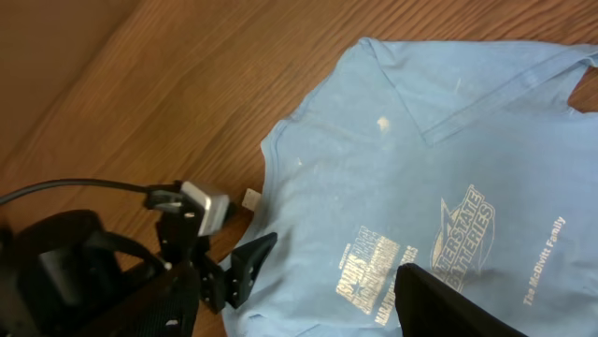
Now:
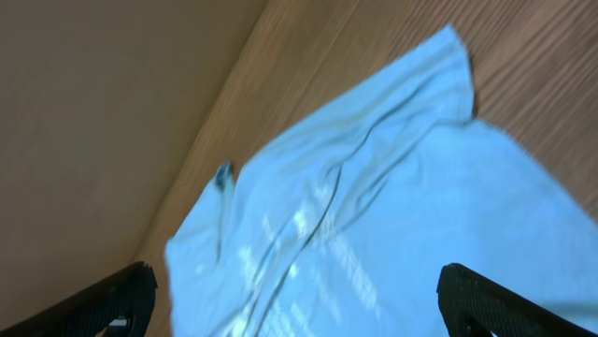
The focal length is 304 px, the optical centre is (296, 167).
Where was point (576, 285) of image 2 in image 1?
[595, 198]
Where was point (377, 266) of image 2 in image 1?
[385, 153]
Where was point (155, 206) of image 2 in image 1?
[98, 41]
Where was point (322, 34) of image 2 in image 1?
out of view
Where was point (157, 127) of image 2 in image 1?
out of view
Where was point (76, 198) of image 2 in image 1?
out of view
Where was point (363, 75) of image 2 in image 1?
out of view
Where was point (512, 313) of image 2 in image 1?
on the gripper
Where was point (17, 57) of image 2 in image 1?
out of view
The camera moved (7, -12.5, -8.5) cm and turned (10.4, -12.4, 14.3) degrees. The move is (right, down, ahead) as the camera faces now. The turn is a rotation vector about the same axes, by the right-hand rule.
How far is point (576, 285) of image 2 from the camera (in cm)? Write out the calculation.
Same point in image 1: (595, 198)
Lens distortion: small
Without the rotation = (595, 198) rotated by (-10.4, 12.4, -14.3) degrees = (775, 163)
Parallax in x = 775 − 576 = 199 px
Pixels from centre = 775 − 296 = 479 px
Depth = (focal length × move right − pixels from centre × move ahead) ÷ parallax = (304 × 7 − 479 × (-8.5)) ÷ 199 = (2128 − (-4071.5)) ÷ 199 = 6199.5 ÷ 199 = 31.2 cm
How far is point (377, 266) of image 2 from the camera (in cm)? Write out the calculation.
Same point in image 1: (385, 153)
Lens distortion: small
Without the rotation = (385, 153) rotated by (-10.4, 12.4, -14.3) degrees = (462, 177)
Parallax in y = 177 − 266 = -89 px
Pixels from centre = 177 − 167 = 10 px
Depth = (focal length × move down − pixels from centre × move ahead) ÷ parallax = (304 × (-12.5) − 10 × (-8.5)) ÷ (-89) = (-3800 − (-85)) ÷ (-89) = -3715 ÷ (-89) = 41.7 cm
